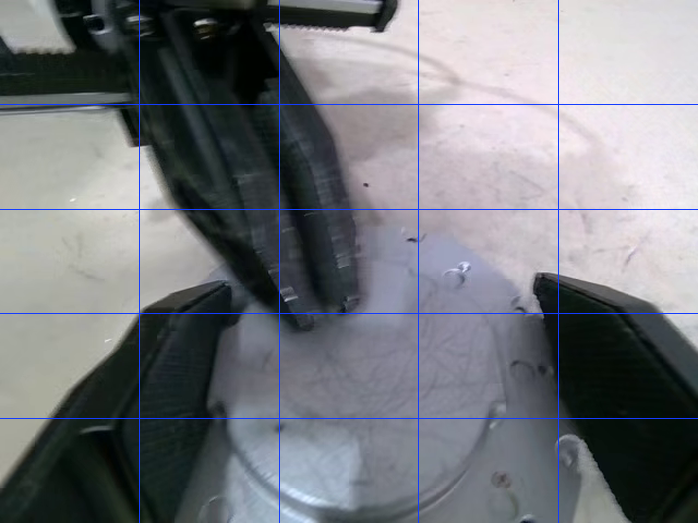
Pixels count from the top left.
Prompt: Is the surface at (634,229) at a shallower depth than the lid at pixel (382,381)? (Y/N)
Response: N.

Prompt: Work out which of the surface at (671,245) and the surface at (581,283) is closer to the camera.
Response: The surface at (581,283).

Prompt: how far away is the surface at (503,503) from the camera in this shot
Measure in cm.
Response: 7.2 cm.

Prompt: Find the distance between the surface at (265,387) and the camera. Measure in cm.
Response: 8.3 cm.

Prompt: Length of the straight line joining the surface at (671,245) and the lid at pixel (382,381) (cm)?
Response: 12.9 cm.

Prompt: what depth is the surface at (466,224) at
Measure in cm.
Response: 15.7 cm.

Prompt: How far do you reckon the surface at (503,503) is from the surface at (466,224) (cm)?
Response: 10.3 cm.

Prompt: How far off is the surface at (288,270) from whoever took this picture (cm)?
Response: 8.3 cm.

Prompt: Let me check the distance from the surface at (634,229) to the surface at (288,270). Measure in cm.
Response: 13.6 cm.

